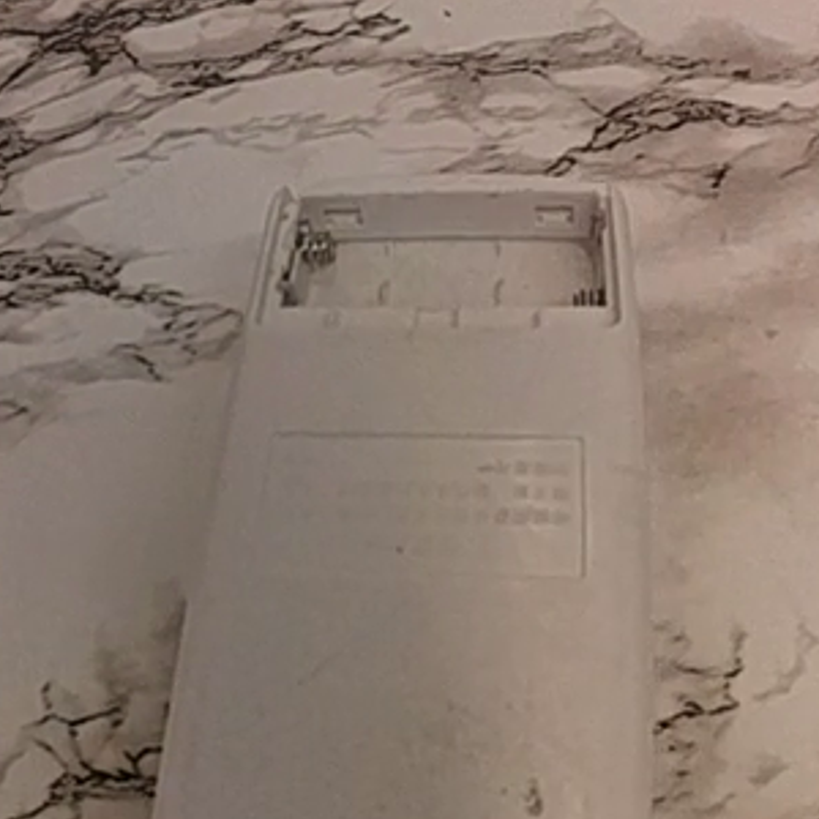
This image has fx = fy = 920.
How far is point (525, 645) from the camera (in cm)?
9.4
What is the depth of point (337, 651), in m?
0.096
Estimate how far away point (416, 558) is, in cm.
10.0
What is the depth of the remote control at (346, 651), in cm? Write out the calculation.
Real span ≈ 5.1 cm
Edge pixels: (182, 648), (648, 659)
Span in the image = √((648 - 182)² + (659 - 648)²) = 466 px
Distance from the camera = focal length × real span / span in the image = 920 × 5.1 / 466 = 10.1 cm
